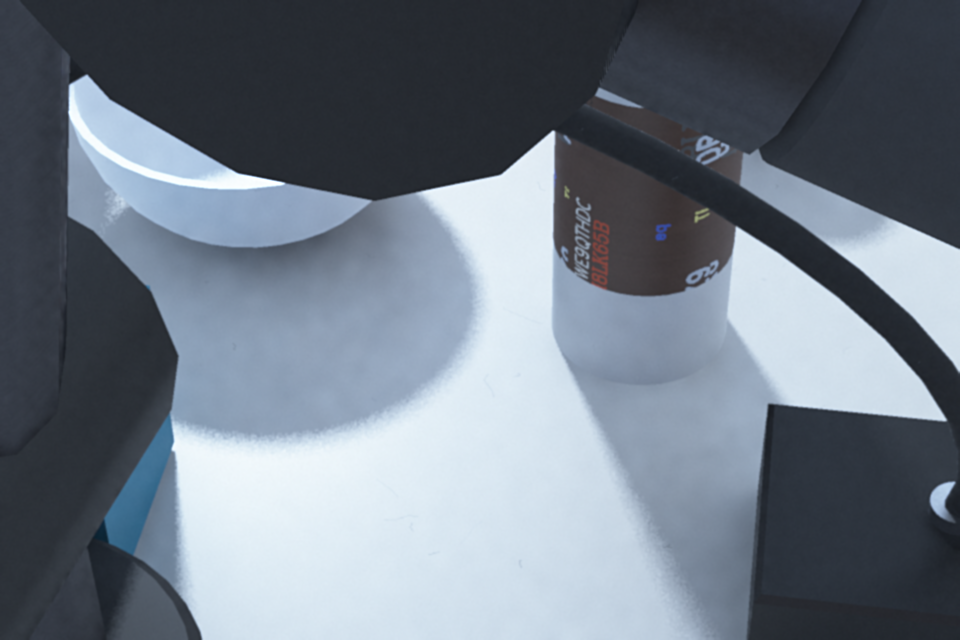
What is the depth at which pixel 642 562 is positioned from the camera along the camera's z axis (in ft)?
2.077

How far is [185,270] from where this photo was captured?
73.4cm

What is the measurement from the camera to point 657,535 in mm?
641

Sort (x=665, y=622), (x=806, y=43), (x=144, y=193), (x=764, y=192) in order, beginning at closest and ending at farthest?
(x=806, y=43), (x=665, y=622), (x=144, y=193), (x=764, y=192)

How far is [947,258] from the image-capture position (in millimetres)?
735

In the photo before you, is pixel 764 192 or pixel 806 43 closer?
pixel 806 43

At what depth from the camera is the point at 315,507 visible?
0.651m

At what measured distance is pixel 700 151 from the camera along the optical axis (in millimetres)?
626

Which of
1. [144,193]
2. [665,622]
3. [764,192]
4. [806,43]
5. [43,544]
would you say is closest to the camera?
[806,43]

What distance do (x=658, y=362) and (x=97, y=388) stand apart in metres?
0.247

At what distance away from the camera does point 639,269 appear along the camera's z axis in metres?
0.655

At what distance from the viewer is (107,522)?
0.604m

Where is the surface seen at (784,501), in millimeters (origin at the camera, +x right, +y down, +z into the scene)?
(88, 52, 595)

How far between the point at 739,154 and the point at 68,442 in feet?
0.845

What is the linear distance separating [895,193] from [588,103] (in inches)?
13.11

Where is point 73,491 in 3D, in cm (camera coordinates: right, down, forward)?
(-9.4, 4.0, 47.8)

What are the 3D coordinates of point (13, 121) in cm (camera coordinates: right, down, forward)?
(-8.8, -3.8, 39.1)

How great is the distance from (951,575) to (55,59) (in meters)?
0.303

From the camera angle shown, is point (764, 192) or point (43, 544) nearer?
point (43, 544)

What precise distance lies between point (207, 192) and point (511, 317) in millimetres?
113

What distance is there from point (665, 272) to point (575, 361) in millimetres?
56

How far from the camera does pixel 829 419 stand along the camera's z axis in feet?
2.032

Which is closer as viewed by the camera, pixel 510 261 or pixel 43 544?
pixel 43 544
